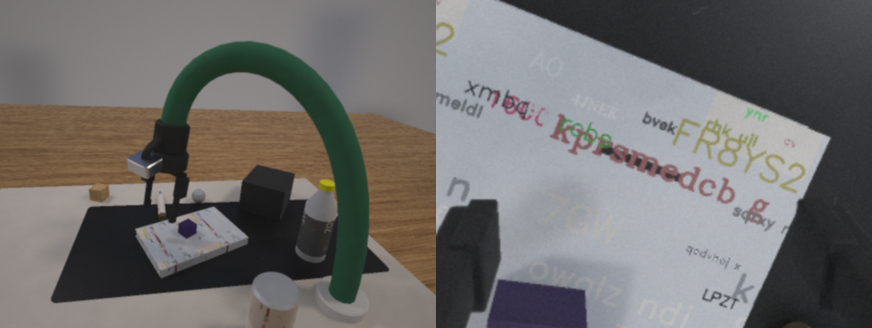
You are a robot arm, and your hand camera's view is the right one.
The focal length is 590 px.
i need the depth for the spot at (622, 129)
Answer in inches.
7.5
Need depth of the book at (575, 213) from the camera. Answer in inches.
7.7
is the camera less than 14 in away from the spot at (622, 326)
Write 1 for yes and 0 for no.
1
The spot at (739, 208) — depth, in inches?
8.0
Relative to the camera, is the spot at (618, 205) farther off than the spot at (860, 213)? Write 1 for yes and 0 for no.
0
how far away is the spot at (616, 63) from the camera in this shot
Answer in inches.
7.3
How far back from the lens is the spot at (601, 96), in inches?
7.4
